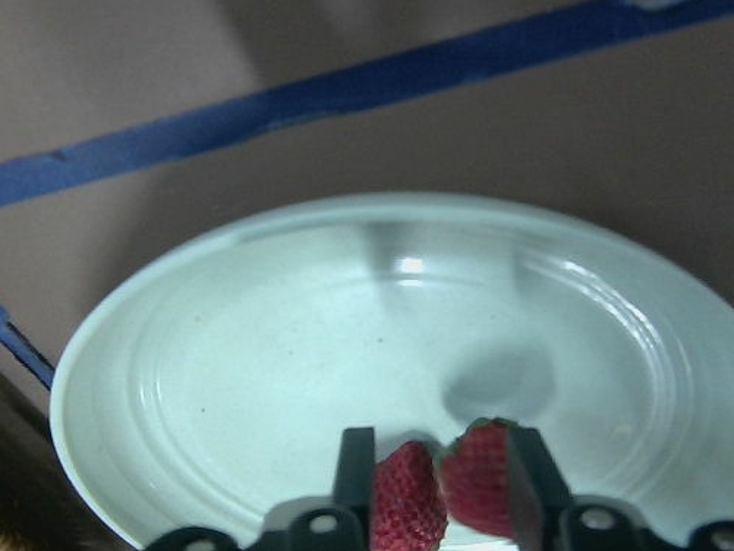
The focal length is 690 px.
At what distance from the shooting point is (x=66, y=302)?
187mm

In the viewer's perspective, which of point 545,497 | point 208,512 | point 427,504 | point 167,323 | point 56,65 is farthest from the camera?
point 208,512

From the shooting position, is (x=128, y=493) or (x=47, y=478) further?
(x=47, y=478)

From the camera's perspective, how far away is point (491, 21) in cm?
12.7

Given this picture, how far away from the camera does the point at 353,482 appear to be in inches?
4.94

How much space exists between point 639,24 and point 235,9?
2.94 inches

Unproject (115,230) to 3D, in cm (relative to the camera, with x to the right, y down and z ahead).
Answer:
(-6.1, -1.1, 16.8)

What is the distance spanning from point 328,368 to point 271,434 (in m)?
0.037

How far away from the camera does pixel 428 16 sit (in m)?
0.128

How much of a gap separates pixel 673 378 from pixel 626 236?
44 millimetres

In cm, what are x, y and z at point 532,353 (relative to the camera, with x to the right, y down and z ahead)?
(4.4, 2.1, 17.9)

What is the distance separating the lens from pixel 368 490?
0.123 m

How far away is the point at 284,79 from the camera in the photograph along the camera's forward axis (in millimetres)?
138

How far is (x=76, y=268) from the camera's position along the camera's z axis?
178mm

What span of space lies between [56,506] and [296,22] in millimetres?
215

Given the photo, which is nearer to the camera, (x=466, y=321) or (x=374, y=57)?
(x=374, y=57)

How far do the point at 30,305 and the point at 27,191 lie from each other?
4.0cm

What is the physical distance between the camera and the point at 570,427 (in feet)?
0.650

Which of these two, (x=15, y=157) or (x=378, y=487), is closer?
(x=15, y=157)

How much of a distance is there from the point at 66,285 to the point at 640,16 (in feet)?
0.490

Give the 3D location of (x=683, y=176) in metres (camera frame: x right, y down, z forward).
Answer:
(0.068, -0.021, 0.145)

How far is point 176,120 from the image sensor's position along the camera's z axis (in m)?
0.147

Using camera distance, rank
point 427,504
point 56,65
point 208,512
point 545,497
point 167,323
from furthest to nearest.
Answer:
1. point 208,512
2. point 427,504
3. point 167,323
4. point 56,65
5. point 545,497
